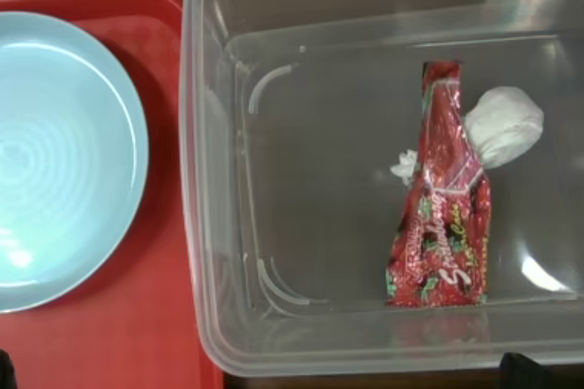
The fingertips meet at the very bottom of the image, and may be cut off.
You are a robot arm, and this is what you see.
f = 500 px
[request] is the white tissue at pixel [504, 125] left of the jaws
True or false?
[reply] False.
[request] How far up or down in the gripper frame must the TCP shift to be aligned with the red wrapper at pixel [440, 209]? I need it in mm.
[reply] 48 mm down.
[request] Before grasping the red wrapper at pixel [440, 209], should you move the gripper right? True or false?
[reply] True.
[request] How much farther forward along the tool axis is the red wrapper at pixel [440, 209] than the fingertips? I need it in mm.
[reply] Around 167 mm.
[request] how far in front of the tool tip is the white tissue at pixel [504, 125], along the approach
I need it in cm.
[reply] Around 18.8 cm.
